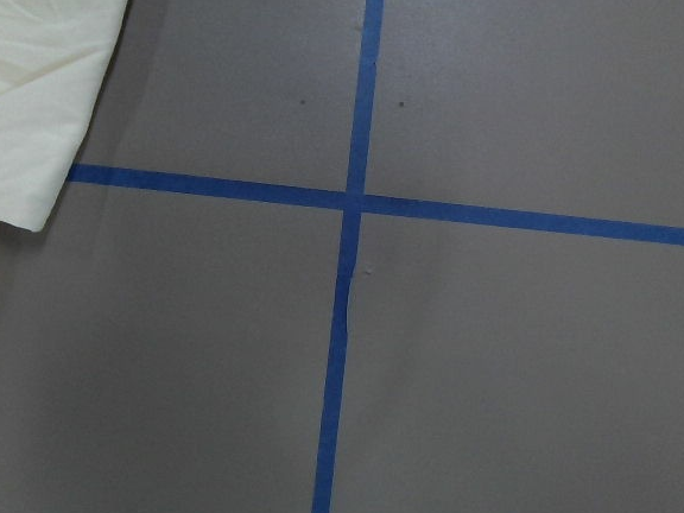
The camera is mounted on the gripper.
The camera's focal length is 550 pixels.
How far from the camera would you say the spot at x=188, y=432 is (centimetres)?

29.5

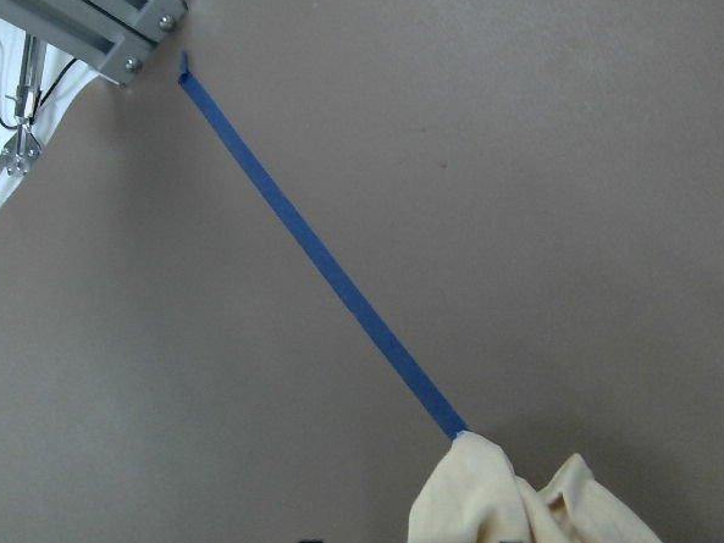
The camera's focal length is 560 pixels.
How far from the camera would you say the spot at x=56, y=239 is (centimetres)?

37.0

